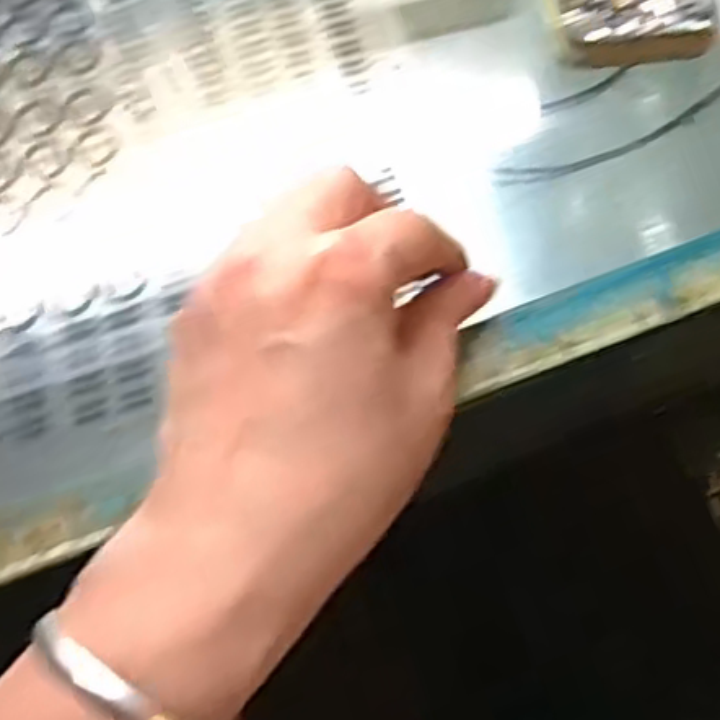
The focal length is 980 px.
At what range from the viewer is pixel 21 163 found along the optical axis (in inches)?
13.25

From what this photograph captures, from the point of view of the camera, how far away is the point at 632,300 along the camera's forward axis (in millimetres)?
316

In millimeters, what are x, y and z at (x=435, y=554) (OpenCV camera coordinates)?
(36, 86, 457)

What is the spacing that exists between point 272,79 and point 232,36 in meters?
0.024

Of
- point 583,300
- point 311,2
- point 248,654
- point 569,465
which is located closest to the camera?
point 248,654

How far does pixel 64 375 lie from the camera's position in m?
0.314

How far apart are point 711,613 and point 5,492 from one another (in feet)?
1.107

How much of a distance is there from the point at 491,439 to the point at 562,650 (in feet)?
0.331

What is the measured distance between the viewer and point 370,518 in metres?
0.242

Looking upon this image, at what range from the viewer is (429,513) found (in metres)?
0.462

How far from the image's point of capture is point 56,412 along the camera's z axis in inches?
12.31

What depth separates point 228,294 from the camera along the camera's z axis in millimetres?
242

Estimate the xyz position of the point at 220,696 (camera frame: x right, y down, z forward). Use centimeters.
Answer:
(-2.9, 7.2, 23.4)

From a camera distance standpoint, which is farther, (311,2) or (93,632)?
(311,2)

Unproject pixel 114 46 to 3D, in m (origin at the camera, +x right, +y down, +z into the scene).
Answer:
(-0.086, -0.112, 0.348)

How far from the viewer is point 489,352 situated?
314mm

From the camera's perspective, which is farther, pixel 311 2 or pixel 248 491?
pixel 311 2

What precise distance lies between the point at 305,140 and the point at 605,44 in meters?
0.112

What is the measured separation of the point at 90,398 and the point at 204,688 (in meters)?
0.112

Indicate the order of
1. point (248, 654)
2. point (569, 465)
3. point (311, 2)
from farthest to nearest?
point (569, 465)
point (311, 2)
point (248, 654)

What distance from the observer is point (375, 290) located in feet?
0.780

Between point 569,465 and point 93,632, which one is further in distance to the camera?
point 569,465

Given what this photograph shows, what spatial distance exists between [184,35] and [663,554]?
0.335m
